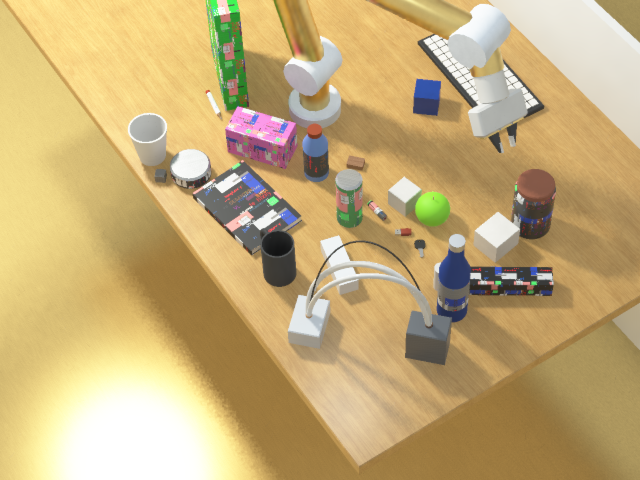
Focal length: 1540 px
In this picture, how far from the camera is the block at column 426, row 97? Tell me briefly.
I'd estimate 10.7 ft.

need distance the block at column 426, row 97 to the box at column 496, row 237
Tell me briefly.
About 1.3 ft apart.

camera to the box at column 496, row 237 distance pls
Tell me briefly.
Looks like 10.0 ft.

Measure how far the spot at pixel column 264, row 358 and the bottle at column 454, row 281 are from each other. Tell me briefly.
My estimate is 3.0 ft.

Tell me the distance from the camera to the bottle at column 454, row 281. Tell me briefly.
Estimated at 9.4 ft.

